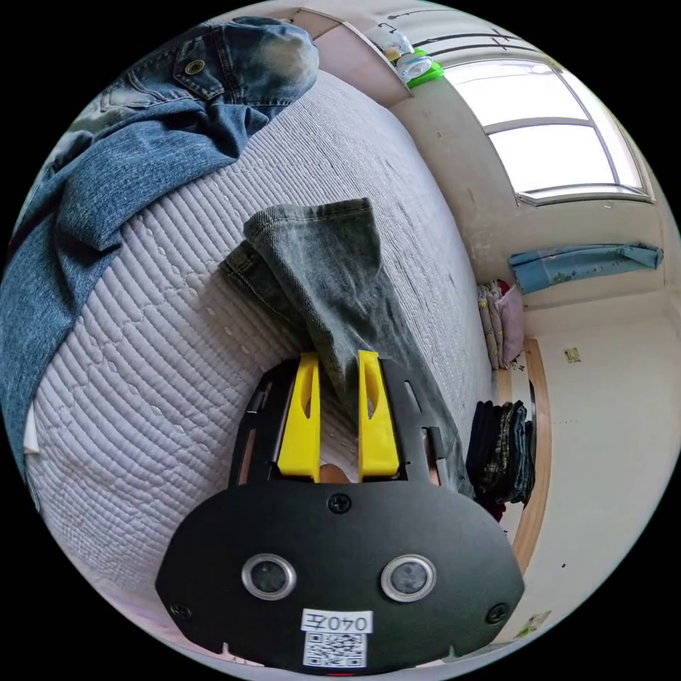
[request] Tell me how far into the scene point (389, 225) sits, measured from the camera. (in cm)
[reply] 40.6
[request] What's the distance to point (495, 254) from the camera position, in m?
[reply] 1.716
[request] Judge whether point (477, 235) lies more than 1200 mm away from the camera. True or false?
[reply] true
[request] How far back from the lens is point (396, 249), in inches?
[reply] 16.2
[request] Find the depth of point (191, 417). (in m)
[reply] 0.115
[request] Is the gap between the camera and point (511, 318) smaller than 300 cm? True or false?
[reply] true
